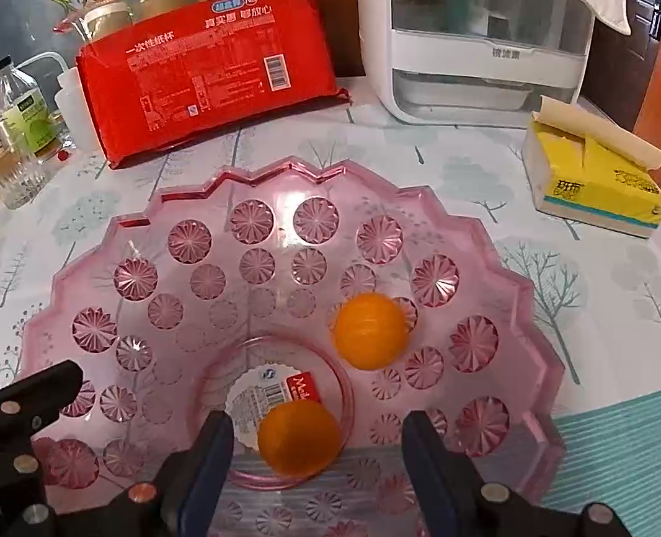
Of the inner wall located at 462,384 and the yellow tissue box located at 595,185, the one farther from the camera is the yellow tissue box.
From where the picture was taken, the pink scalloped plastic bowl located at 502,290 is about 175 mm away.
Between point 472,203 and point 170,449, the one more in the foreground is point 170,449.
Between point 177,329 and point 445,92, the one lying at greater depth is point 445,92.
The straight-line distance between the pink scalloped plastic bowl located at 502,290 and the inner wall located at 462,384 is 50 mm.
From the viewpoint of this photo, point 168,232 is 232 mm away.
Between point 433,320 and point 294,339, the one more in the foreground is point 433,320.
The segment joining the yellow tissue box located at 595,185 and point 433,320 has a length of 208 mm.
